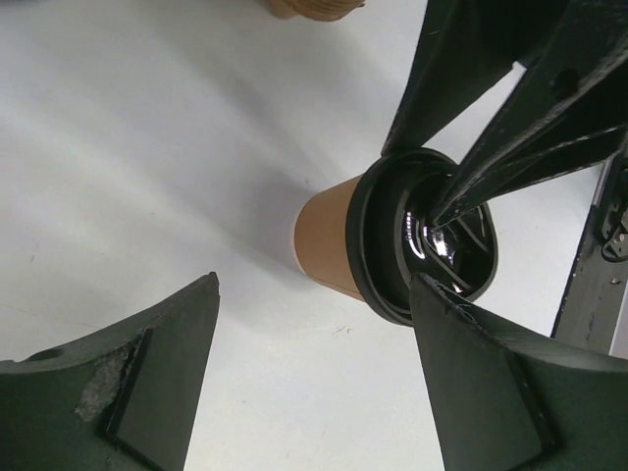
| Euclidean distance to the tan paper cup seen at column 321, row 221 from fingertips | 7.0 centimetres |
